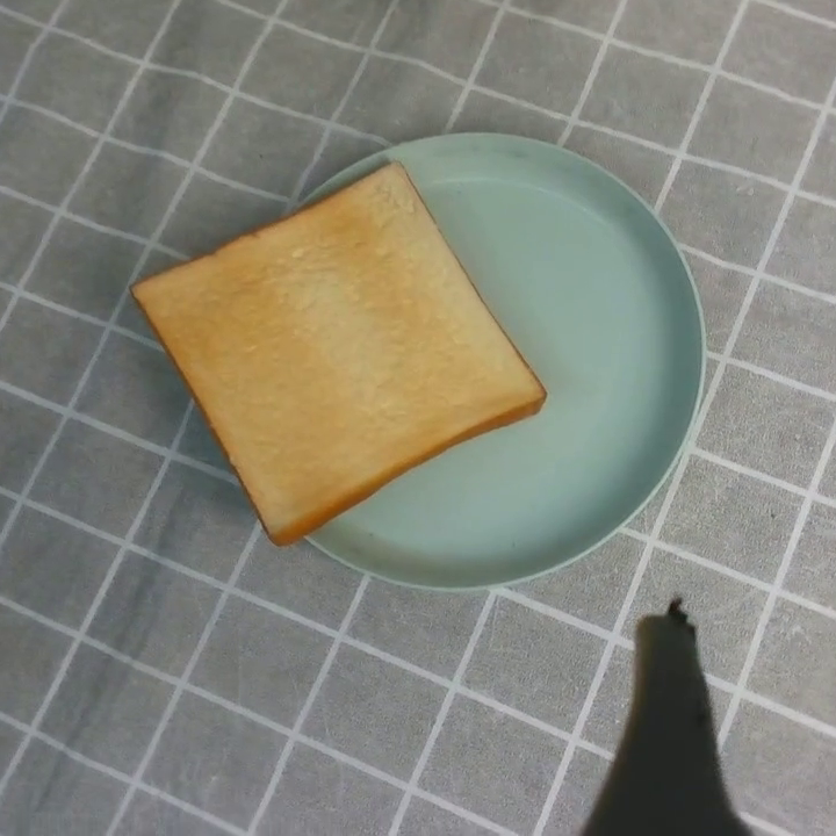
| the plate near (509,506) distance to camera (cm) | 40.8 |
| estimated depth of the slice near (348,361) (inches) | 15.6 |
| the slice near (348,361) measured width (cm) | 11.0 |
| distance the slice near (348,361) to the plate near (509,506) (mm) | 83 |
